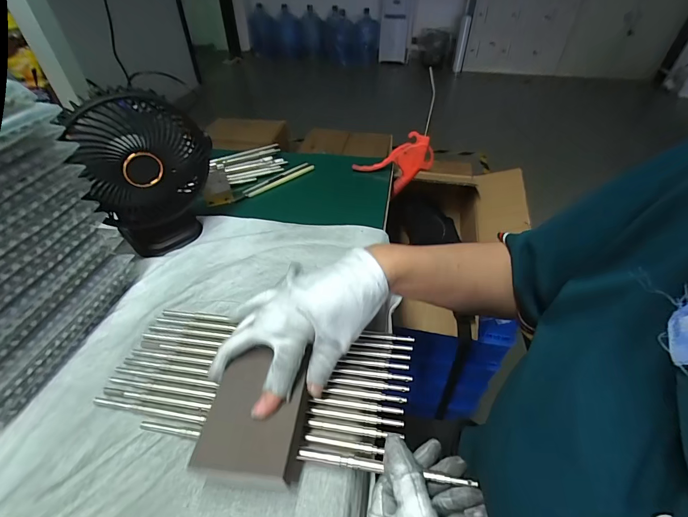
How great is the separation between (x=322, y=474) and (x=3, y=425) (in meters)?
0.277

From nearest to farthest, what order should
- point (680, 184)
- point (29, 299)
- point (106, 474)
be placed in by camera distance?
1. point (680, 184)
2. point (106, 474)
3. point (29, 299)

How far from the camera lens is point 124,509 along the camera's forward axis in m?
0.247

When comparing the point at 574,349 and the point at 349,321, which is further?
the point at 349,321

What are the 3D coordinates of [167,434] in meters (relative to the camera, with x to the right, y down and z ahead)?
(-0.145, 0.144, 0.284)

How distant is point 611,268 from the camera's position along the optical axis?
22.0 cm

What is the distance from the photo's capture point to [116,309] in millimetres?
381

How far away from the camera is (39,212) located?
0.293 meters

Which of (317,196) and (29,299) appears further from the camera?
(317,196)

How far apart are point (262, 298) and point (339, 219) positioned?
0.370 metres

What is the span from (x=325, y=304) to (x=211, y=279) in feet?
0.641

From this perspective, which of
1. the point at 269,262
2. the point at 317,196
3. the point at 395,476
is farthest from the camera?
the point at 317,196

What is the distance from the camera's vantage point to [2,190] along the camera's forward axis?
0.263 metres

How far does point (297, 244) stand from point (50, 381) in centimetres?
28.0

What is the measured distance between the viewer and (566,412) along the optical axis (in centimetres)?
19.2

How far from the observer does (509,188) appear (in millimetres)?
703

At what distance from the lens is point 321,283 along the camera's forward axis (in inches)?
11.25

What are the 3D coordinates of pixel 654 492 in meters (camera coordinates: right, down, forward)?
(0.136, 0.102, 0.152)

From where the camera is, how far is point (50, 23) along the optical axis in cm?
43.7

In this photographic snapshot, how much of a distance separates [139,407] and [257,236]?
0.229 meters

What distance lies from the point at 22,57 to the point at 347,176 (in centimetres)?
52.9

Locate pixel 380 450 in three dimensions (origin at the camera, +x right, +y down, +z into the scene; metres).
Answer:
(0.028, 0.145, 0.262)

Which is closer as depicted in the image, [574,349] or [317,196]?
[574,349]
